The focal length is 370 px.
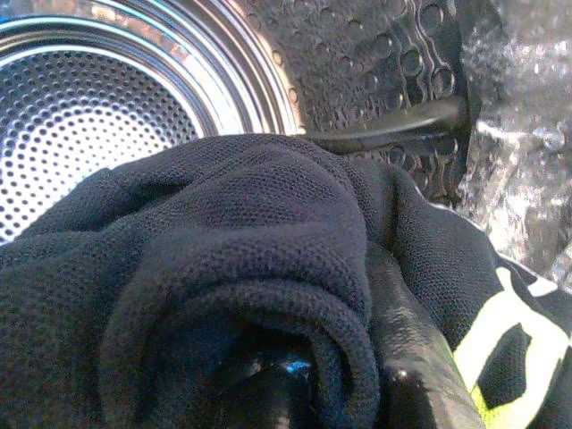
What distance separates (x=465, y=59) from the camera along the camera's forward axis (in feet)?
0.731

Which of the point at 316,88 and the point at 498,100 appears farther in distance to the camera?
the point at 316,88

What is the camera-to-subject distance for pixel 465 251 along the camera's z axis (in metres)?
0.088

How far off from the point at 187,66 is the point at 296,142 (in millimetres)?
493

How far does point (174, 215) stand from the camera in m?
0.066

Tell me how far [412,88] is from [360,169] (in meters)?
0.257

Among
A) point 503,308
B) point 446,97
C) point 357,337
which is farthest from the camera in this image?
point 446,97

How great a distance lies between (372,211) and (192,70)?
0.508 m

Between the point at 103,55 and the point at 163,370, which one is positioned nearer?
the point at 163,370

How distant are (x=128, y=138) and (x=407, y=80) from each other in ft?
1.242

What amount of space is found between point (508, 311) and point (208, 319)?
2.53 inches

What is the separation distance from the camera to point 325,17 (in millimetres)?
378

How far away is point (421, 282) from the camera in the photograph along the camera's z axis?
3.25 inches

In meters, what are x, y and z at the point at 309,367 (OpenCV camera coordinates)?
(0.003, 0.024, 0.056)

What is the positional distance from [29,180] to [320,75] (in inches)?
15.51

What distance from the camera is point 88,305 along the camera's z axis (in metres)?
0.056

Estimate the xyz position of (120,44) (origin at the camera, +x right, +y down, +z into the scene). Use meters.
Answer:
(-0.231, -0.229, 0.487)

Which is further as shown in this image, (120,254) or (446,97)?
(446,97)

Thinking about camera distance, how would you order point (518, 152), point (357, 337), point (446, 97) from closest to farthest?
point (357, 337)
point (518, 152)
point (446, 97)

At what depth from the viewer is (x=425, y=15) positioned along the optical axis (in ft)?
0.825

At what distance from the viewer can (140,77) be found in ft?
1.646

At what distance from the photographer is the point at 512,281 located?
8.7cm

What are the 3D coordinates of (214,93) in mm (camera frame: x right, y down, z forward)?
(-113, -180, 542)
